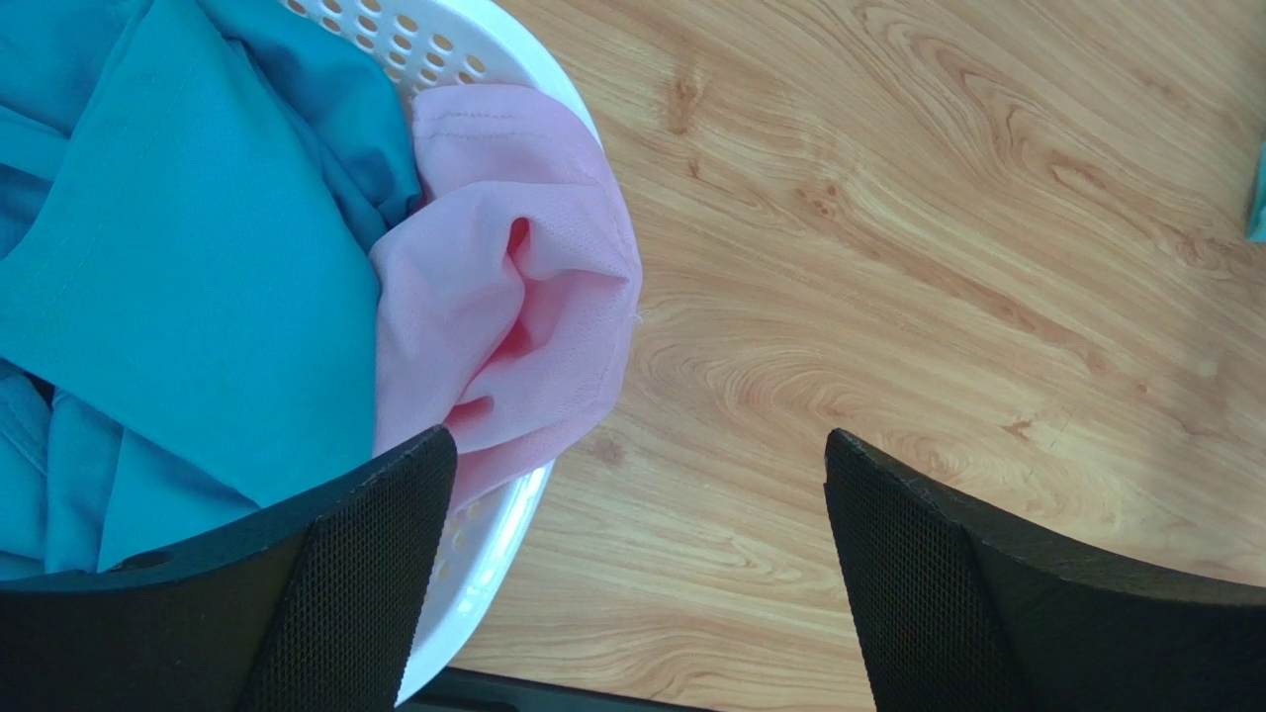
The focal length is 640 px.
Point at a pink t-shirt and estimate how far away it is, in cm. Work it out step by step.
Location: (513, 319)
Opposite edges: (502, 84), (510, 481)
Apparent span = √((510 − 502)² + (481 − 84)²) = 397 px
True span ≈ 12.5 cm
Distance from the camera = focal length × true span ÷ apparent span = 640 × 12.5 ÷ 397 = 20.2 cm
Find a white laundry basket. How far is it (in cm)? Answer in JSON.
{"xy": [498, 541], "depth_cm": 20.6}
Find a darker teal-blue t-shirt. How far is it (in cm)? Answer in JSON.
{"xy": [179, 267], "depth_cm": 18.2}
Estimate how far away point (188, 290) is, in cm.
18.3
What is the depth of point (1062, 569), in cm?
7.2
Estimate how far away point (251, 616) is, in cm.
7.2
